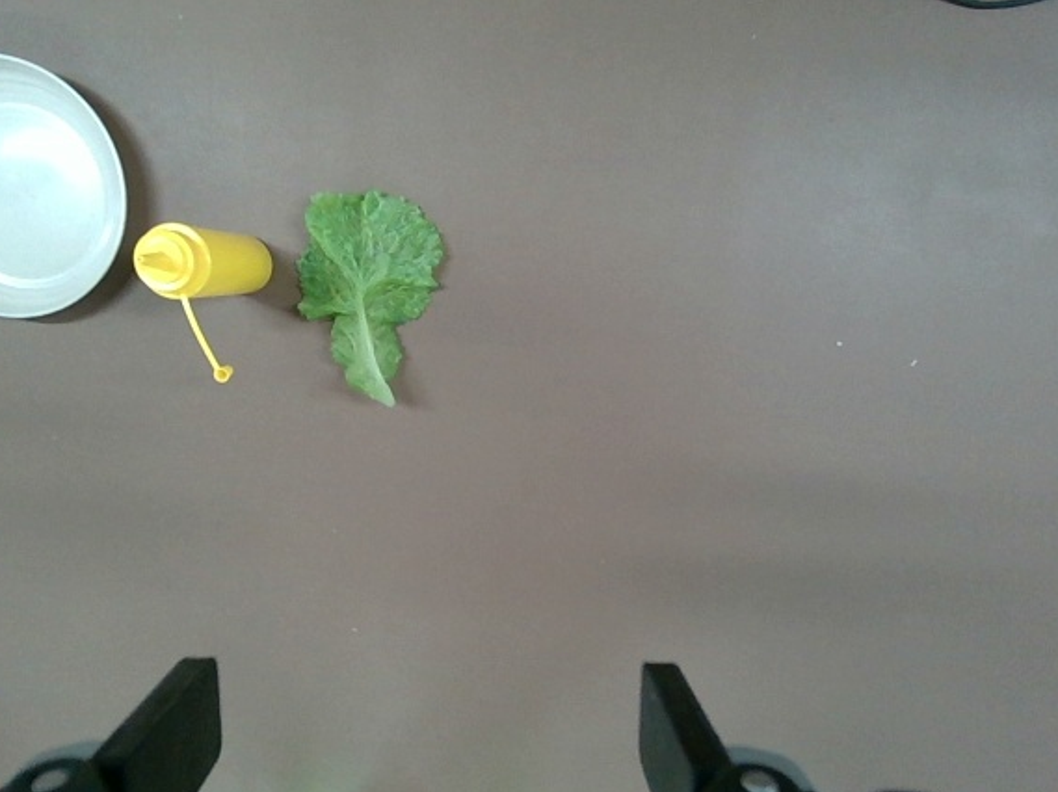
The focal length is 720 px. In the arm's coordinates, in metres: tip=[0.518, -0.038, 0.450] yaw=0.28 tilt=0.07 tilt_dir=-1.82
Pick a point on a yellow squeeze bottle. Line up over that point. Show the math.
Yellow squeeze bottle: at (185, 261)
Where the gripper would land: (485, 393)
Gap right in the picture ≈ -0.183 m
Gap up in the picture ≈ 0.107 m
Picture right, in the arm's axes = (cos(yaw), sin(yaw)) = (cos(0.28), sin(0.28)) = (0.961, 0.276)
Picture up, in the arm's axes = (-sin(yaw), cos(yaw)) = (-0.276, 0.961)
Move = gap right × picture right + gap up × picture up = -0.183 × (0.961, 0.276) + 0.107 × (-0.276, 0.961) = (-0.205, 0.052) m
Target = tip + move = (0.518, -0.038) + (-0.205, 0.052) = (0.313, 0.014) m
Distance to move = √((-0.205)² + 0.052²) = 0.211 m
Lined up to begin with (within 0.02 m)? 0.211 ≥ 0.02, so no
